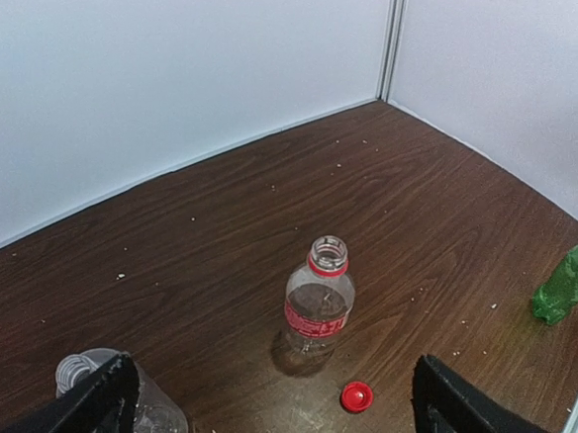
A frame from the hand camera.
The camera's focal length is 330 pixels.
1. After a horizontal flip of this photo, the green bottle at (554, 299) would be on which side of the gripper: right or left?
Left.
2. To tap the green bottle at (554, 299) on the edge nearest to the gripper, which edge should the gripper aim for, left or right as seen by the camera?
Left.
